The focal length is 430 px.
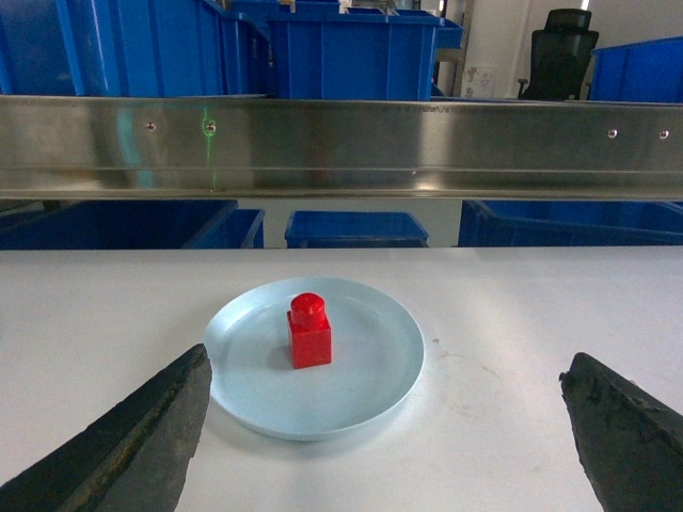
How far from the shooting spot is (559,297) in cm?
45.0

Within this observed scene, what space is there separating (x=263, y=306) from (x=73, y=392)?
0.165 m

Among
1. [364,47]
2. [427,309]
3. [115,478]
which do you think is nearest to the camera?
[115,478]

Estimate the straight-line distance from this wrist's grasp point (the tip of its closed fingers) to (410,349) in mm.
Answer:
266

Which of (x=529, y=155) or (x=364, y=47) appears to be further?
(x=364, y=47)

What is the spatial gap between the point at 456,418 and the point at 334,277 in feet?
0.590

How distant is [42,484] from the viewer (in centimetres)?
6.0

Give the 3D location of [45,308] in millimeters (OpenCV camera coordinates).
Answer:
(-297, 44, 408)

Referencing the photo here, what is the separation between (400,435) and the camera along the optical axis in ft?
0.966

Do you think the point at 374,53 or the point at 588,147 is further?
the point at 374,53

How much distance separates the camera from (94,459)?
0.064m

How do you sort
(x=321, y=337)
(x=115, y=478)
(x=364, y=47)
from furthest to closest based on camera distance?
(x=364, y=47) > (x=321, y=337) > (x=115, y=478)

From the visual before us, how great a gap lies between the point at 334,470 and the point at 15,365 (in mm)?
279

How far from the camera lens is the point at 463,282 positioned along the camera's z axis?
1.533 ft

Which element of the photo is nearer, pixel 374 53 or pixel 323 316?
pixel 323 316

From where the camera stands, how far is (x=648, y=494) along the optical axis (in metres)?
0.075

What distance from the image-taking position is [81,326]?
1.265 feet

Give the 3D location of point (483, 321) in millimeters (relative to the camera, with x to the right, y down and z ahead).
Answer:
(127, 56, 407)

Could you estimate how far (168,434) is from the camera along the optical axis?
0.258 ft

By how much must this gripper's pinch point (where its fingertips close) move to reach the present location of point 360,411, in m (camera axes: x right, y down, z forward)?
(-0.002, 0.086, 0.211)

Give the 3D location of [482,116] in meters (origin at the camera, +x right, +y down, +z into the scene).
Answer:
(0.130, -0.146, 0.419)

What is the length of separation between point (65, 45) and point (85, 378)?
0.292m

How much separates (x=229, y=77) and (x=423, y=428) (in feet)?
2.530

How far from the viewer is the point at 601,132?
43.6 cm

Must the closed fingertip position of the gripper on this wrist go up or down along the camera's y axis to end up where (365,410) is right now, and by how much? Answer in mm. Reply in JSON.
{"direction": "down", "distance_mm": 85}

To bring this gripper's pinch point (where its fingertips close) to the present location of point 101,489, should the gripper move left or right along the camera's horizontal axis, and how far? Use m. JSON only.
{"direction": "left", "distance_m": 0.046}

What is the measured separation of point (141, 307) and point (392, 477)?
28.7cm
